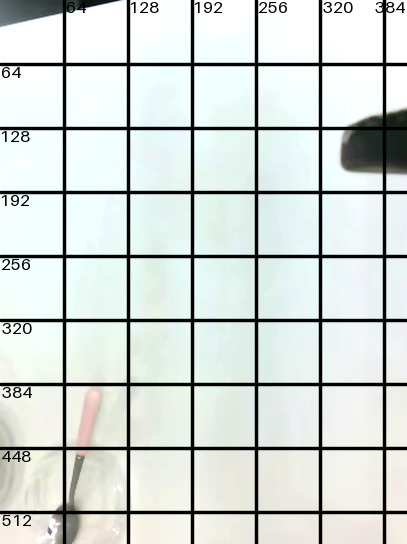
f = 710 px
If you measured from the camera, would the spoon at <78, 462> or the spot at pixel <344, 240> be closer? Of the spot at pixel <344, 240> and the spoon at <78, 462>, the one nearer the lens is the spot at pixel <344, 240>.
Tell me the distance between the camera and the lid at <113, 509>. The distance from the camera to the lid at <113, 509> comes out to 53.7 cm.
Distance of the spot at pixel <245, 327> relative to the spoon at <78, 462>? The real-world distance between the spoon at <78, 462> and the spot at pixel <245, 327> is approximately 17.4 cm.
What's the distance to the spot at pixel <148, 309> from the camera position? Seen from the camera, the spot at pixel <148, 309> lies at a depth of 53.4 cm.
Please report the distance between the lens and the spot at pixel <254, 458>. The spot at pixel <254, 458> has a depth from the camera of 48.9 cm.
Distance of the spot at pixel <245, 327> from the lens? From the lens, the spot at pixel <245, 327> is about 49.7 cm away.
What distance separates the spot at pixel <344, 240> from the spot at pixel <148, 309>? The actual distance between the spot at pixel <344, 240> and the spot at pixel <148, 309> is close to 15.6 cm.
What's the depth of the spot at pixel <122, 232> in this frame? The range from the camera to the spot at pixel <122, 232> is 54.8 cm.
